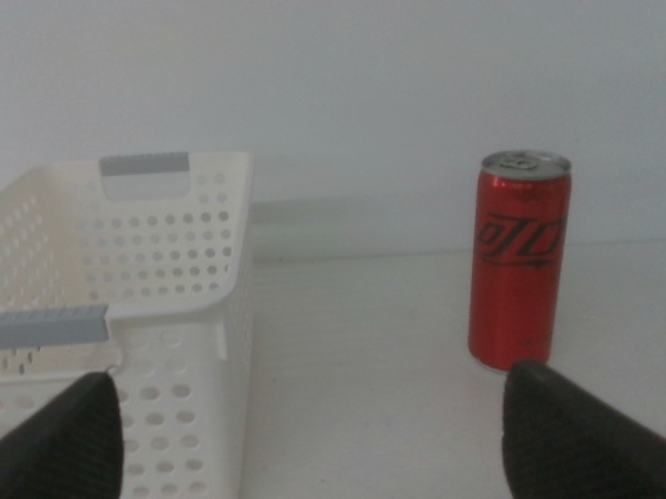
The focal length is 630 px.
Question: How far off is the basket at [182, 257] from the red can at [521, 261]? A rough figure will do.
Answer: 28 cm

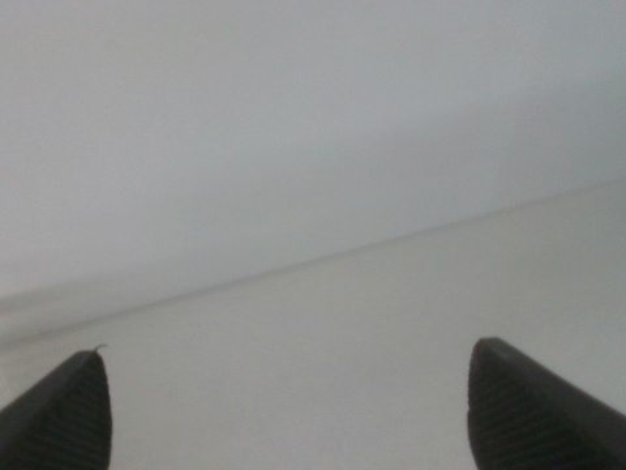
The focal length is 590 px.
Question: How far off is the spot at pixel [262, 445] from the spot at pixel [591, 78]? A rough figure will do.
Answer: 54 cm

